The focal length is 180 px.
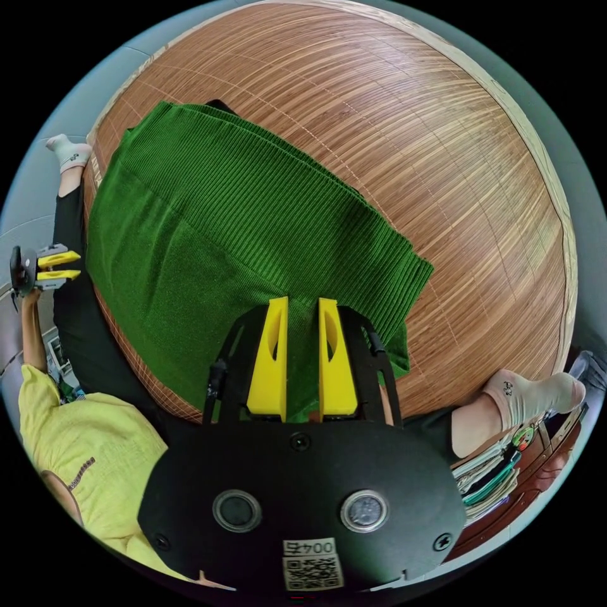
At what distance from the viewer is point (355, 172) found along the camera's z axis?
130 mm

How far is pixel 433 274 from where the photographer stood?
15.4cm

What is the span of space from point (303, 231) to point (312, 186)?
0.132 feet

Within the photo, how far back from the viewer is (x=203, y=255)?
5.90 inches

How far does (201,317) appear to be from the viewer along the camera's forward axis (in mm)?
175

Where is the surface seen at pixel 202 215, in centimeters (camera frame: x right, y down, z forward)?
(-9.6, -8.6, 13.5)

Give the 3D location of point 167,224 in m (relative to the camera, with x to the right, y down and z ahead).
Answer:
(-0.143, -0.087, 0.138)

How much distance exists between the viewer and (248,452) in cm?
4.1

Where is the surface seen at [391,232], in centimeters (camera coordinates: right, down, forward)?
(7.4, -6.6, 13.4)

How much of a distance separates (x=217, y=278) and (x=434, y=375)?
0.295 metres

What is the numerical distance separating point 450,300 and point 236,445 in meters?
0.226

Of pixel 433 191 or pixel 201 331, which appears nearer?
pixel 433 191

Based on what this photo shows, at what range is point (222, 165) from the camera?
0.119m

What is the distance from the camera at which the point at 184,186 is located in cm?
12.7

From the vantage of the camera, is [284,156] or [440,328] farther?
[440,328]

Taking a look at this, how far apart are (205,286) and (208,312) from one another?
2.8cm

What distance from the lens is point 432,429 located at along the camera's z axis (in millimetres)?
219

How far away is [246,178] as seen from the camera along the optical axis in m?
0.124

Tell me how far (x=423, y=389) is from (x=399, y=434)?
23.1cm

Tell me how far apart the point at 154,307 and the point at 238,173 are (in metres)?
0.184

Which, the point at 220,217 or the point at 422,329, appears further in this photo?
the point at 422,329
